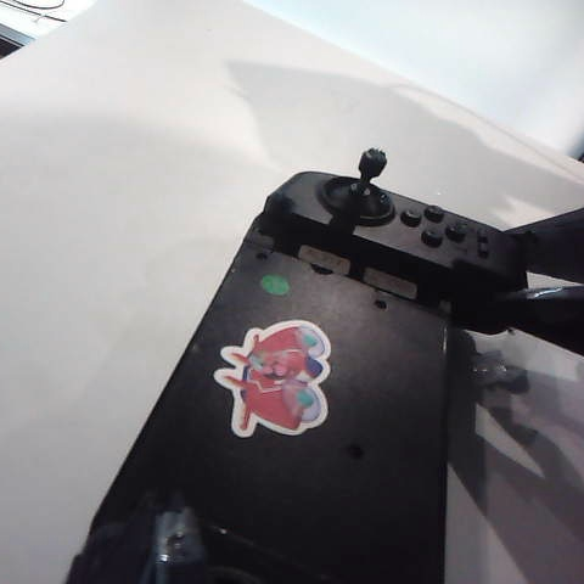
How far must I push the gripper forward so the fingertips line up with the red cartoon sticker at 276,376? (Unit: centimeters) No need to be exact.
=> 7 cm.
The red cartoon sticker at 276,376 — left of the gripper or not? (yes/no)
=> no
